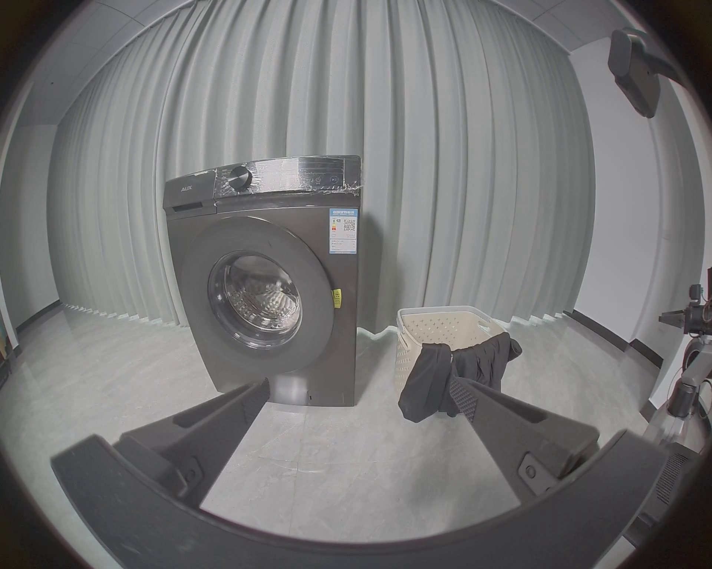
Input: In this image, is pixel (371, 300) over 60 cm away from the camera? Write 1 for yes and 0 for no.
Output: 1
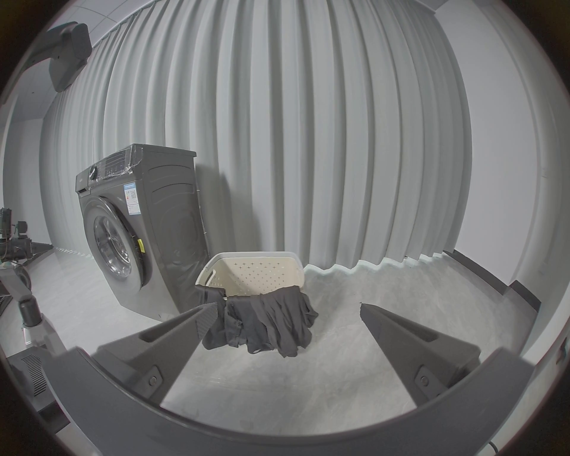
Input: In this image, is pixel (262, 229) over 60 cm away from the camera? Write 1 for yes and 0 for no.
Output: 1
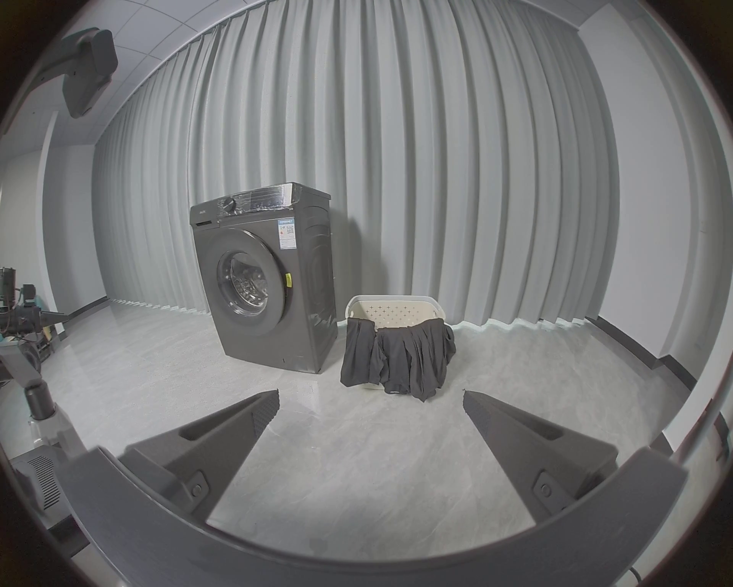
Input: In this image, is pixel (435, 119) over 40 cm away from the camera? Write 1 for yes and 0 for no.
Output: 1
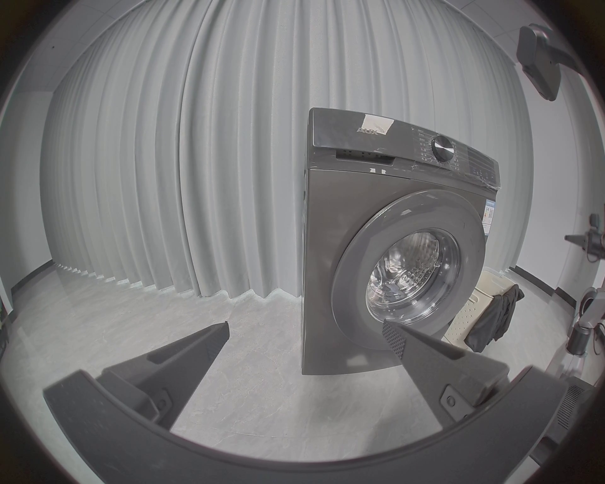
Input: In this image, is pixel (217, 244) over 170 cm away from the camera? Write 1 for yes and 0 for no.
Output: 0
